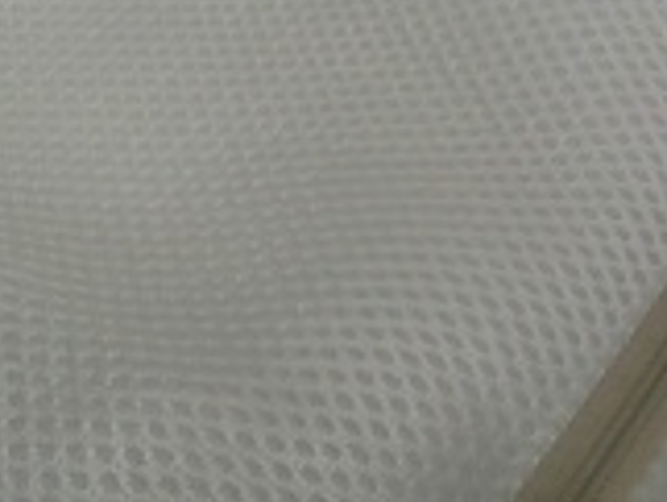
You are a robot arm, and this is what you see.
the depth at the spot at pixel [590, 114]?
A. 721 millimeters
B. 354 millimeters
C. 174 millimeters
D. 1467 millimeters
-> C. 174 millimeters
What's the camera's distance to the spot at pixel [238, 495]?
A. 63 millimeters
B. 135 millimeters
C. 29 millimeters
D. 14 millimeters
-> B. 135 millimeters
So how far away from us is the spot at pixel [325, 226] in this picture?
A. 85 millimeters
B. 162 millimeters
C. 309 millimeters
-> B. 162 millimeters
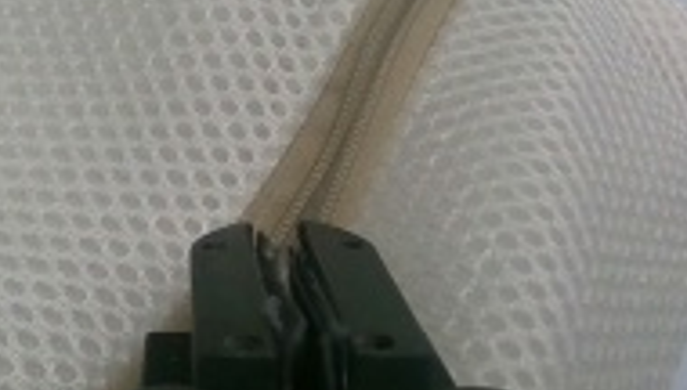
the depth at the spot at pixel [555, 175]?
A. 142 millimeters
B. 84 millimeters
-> A. 142 millimeters
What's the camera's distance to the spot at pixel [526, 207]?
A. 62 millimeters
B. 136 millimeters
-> B. 136 millimeters
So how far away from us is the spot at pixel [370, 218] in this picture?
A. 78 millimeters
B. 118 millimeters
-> B. 118 millimeters
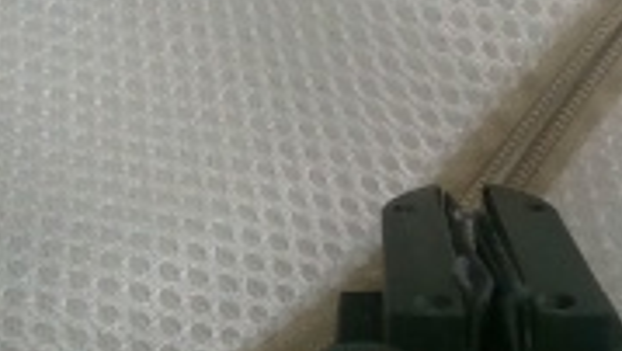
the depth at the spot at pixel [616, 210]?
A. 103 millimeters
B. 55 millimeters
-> A. 103 millimeters
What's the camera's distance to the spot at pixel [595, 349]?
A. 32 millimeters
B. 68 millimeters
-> B. 68 millimeters
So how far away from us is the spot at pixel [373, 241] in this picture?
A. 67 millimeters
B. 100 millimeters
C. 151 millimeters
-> B. 100 millimeters
